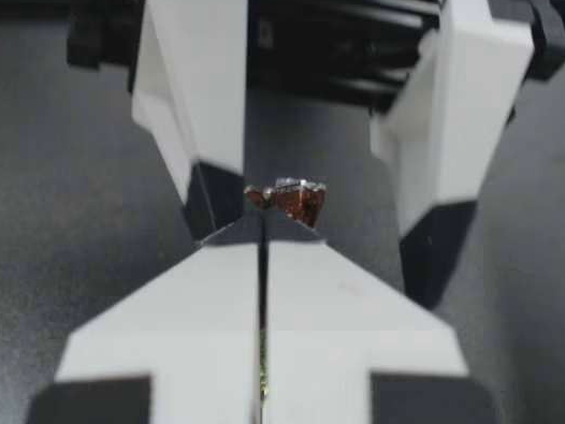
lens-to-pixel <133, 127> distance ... 48.3 centimeters
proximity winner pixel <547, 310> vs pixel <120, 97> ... pixel <547, 310>
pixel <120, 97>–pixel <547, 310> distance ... 32.4 centimeters
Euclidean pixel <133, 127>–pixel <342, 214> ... 16.2 centimeters
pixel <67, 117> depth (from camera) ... 48.7 centimeters
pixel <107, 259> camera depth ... 40.4 centimeters
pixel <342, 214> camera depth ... 43.7 centimeters
